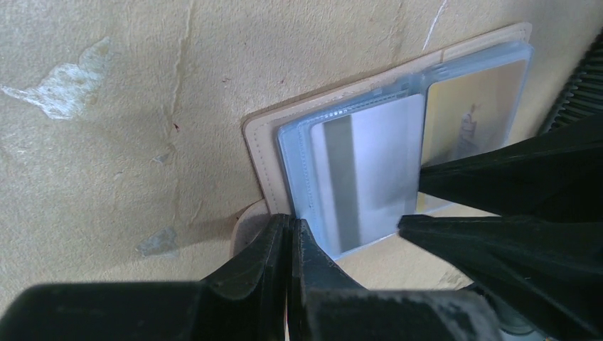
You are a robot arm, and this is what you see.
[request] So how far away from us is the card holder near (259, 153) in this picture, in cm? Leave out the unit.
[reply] 13
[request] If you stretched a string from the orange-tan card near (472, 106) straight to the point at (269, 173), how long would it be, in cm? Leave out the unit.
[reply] 11
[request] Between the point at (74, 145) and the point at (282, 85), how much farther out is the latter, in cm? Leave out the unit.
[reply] 2
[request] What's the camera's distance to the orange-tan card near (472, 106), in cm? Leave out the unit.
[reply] 16
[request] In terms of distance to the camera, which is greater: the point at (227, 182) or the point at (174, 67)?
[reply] point at (227, 182)
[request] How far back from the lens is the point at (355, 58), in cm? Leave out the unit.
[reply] 13
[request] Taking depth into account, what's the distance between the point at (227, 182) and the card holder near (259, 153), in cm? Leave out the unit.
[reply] 2
